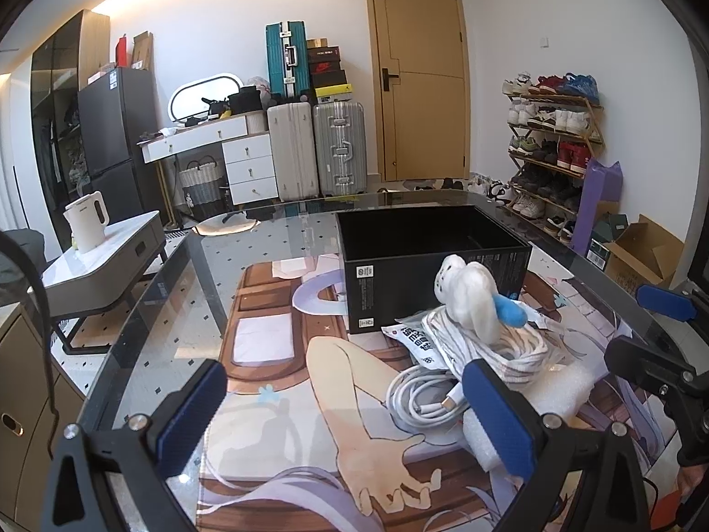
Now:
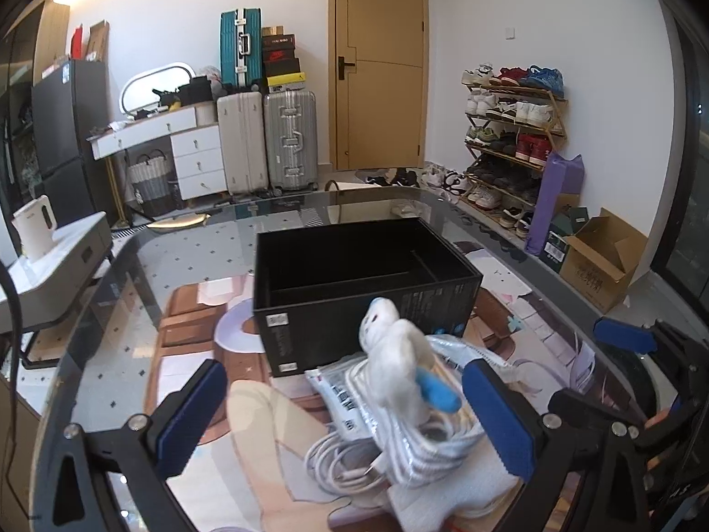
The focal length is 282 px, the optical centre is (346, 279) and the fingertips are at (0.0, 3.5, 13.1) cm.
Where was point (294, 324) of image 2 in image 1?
[377, 278]
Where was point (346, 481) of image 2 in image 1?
[423, 414]
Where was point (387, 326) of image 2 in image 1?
[461, 269]
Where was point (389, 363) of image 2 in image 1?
[471, 280]
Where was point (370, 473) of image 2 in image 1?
[446, 405]
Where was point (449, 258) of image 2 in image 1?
[502, 235]
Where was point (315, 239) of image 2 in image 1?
[386, 218]
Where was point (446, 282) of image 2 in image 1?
[503, 249]
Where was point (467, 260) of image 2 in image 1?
[518, 236]
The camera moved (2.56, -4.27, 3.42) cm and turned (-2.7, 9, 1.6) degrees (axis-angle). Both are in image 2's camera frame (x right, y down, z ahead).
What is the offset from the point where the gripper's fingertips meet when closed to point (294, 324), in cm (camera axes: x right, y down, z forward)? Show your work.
In image 1: (377, 278)
Lens distortion: small
Corrected for the turn = (377, 278) rotated by (2.7, -9, -1.6) degrees = (332, 264)
Parallax in y = 264 − 324 = -60 px
Pixels from centre = 264 − 279 = -15 px
Depth = (focal length × move down − pixels from centre × move ahead) / parallax = (282 × (-4.27) − (-15) × 3.42) / (-60) = (-1204.14 − (-51.3)) / (-60) = -1152.84 / (-60) = 19.2 cm
Right of the camera = (x − centre x) × depth / focal length = (294 − 346) × 19.2 / 282 = -3.5 cm
Down from the camera = (y − centre y) × depth / focal length = (324 − 279) × 19.2 / 282 = 3.1 cm
Offset = (right, down, depth) − fingertips = (-3.5, 3.1, 19.2) − (0.0, 3.5, 13.1) = (-3.5, -0.4, 6.1) cm
Is that point where the fingertips would close? no
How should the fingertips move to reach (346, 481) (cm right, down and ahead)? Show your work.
In image 1: (423, 414)
Lens distortion: too large to triangulate
Estimated depth ≈ 13.6 cm
Right of the camera ≈ 0.0 cm
Down from the camera ≈ 12.0 cm
Offset = (right, down, depth) − fingertips = (0.0, 12.0, 13.6) − (0.0, 3.5, 13.1) = (0.0, 8.5, 0.5) cm
Is that point where the fingertips would close? no
